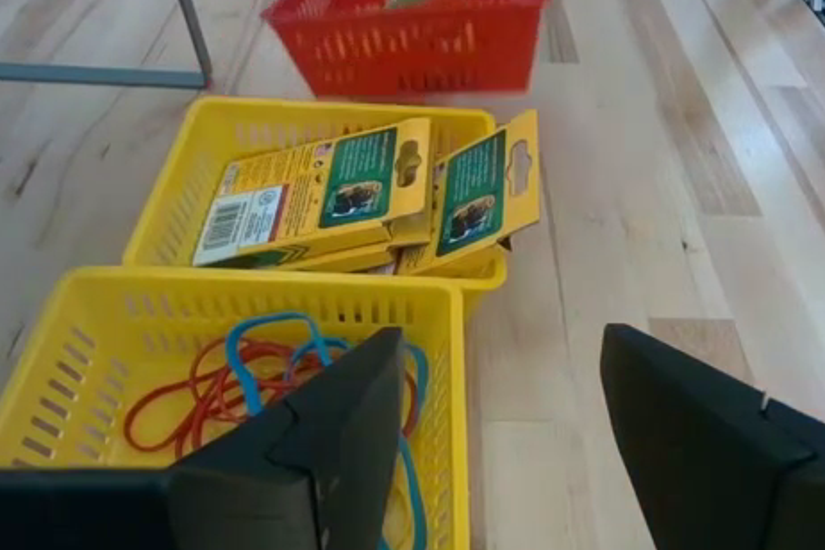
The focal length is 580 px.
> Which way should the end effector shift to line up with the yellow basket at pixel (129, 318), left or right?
left
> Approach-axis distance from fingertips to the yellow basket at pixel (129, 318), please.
11.4 centimetres
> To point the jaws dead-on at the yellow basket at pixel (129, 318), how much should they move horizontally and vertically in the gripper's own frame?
14.4 centimetres to the left, 5.1 centimetres down
